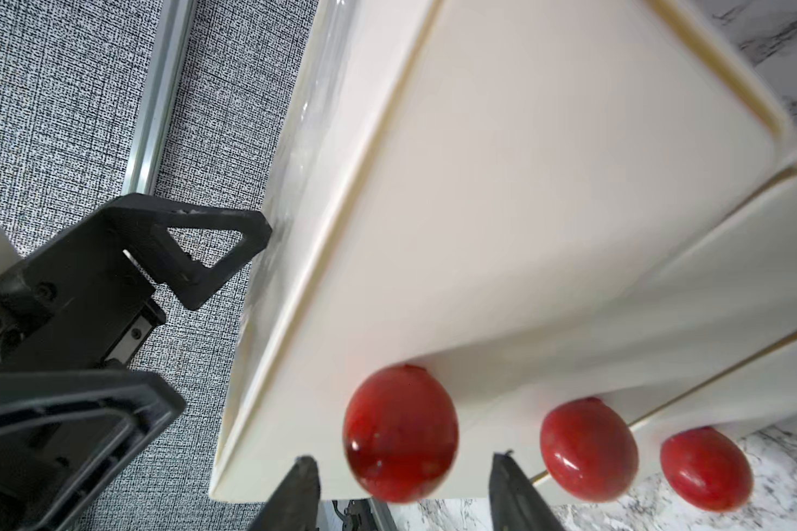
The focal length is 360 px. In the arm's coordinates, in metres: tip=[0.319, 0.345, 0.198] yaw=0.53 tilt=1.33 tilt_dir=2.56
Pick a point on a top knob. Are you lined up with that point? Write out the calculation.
Top knob: at (401, 433)
Going straight down, the gripper lands at: (406, 480)
Error right in the picture ≈ 0.012 m
Error up in the picture ≈ 0.008 m
Picture right, in the arm's axes = (cos(yaw), sin(yaw)) = (cos(0.53), sin(0.53)) = (0.863, 0.506)
Picture up, in the arm's axes = (-sin(yaw), cos(yaw)) = (-0.506, 0.863)
Move = error right × picture right + error up × picture up = 0.012 × (0.863, 0.506) + 0.008 × (-0.506, 0.863) = (0.006, 0.013) m
New position = tip + move = (0.319, 0.345) + (0.006, 0.013) = (0.325, 0.358) m
Distance to move = √(0.006² + 0.013²) = 0.014 m
Lined up (within 0.02 m)? 0.014 < 0.02, so yes
